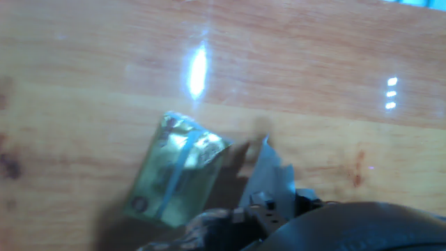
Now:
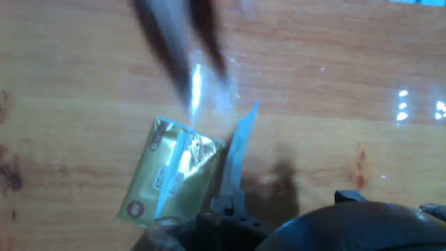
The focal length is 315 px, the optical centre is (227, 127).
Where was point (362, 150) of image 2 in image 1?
[362, 150]
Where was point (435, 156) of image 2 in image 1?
[431, 159]
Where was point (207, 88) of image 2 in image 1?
[216, 84]
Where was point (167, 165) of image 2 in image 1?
[175, 161]
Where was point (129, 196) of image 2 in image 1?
[135, 190]
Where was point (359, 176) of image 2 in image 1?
[356, 175]
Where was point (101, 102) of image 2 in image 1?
[106, 92]
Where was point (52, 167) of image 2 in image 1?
[54, 157]
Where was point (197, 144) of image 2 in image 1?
[205, 141]
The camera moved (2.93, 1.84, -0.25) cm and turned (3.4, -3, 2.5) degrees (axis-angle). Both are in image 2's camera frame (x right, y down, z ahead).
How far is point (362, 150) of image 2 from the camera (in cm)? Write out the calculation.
Match in image 1: (362, 150)
Lens distortion: small
With the camera's turn undone = (362, 150) rotated by (-3.4, 3, -2.5) degrees = (384, 163)
Parallax in x = 384 − 362 = 22 px
Pixels from centre = 384 − 227 = 157 px
Depth = (focal length × move right − pixels from centre × move ahead) ÷ parallax = (315 × 2.93 − 157 × (-0.25)) ÷ 22 = (922.95 − (-39.25)) ÷ 22 = 962.2 ÷ 22 = 43.7 cm
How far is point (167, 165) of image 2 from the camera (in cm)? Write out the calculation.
Match in image 1: (175, 161)
Lens distortion: small
With the camera's turn undone = (175, 161) rotated by (-3.4, 3, -2.5) degrees = (193, 182)
Parallax in x = 193 − 167 = 26 px
Pixels from centre = 193 − 227 = -34 px
Depth = (focal length × move right − pixels from centre × move ahead) ÷ parallax = (315 × 2.93 − (-34) × (-0.25)) ÷ 26 = (922.95 − 8.5) ÷ 26 = 914.45 ÷ 26 = 35.2 cm
